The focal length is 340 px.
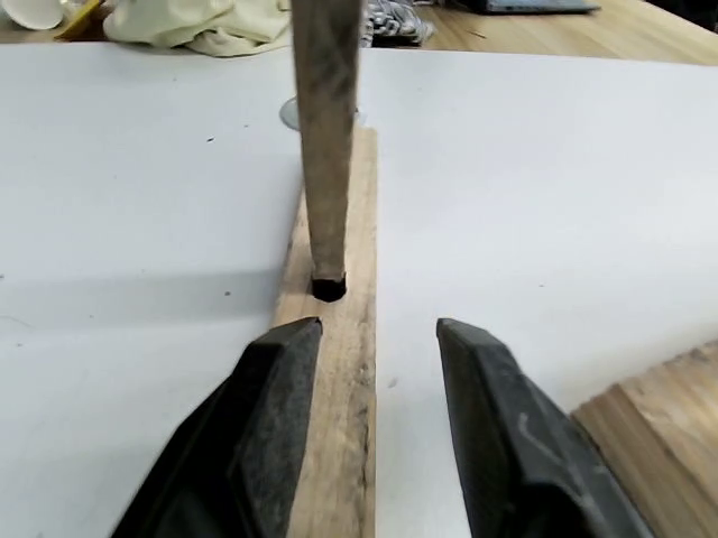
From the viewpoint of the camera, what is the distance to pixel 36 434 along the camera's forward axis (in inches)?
4.30

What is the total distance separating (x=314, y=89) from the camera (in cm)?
6.3

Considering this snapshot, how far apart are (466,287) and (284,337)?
10.0cm

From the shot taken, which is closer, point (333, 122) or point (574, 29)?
point (333, 122)

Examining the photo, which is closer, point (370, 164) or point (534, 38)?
point (370, 164)

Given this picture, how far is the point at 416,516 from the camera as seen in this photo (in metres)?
0.103

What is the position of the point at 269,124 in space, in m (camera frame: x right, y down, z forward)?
(-0.070, -0.118, 0.234)

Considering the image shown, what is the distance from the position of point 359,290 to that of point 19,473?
0.397ft

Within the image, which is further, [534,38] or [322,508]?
[534,38]

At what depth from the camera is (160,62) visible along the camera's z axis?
0.923ft

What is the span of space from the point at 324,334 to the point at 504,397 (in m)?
0.066

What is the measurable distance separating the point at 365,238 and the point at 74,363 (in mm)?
118

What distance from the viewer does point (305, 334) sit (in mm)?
86

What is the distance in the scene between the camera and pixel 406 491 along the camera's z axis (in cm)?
10.7

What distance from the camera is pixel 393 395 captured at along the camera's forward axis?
0.410 ft

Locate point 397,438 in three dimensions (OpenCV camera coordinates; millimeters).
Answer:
(9, 49, 116)

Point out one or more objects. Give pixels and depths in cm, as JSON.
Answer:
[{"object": "flat-lying leg", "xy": [342, 370], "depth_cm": 10.5}]

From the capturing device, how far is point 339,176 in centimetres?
7.9
